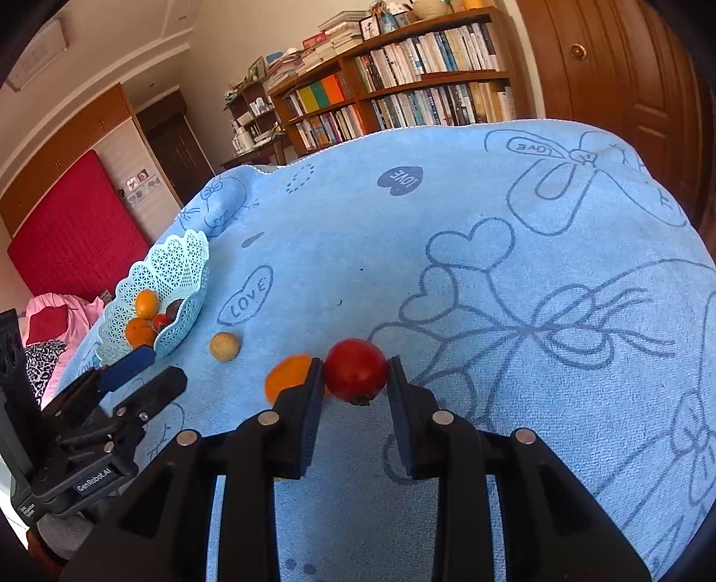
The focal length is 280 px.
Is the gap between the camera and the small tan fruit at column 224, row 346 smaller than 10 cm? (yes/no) No
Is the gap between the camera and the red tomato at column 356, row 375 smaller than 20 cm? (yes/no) Yes
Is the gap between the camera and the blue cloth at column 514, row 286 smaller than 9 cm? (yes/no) No
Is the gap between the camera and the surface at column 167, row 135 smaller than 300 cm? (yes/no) No
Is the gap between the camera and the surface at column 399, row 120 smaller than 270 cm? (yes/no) Yes
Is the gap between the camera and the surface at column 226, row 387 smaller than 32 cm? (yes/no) Yes
